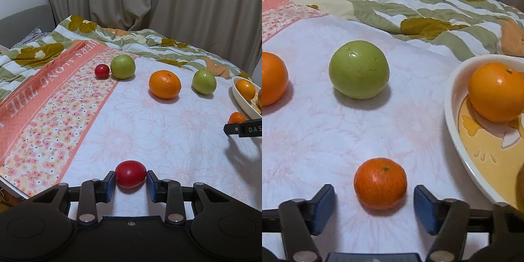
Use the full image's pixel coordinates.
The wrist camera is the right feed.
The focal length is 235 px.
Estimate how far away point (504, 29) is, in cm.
62.2
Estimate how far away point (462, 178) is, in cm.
17.8
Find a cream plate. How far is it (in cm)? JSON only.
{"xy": [459, 142], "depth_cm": 15.8}
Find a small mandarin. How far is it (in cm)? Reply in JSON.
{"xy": [380, 188], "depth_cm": 14.6}
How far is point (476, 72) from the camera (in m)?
0.20
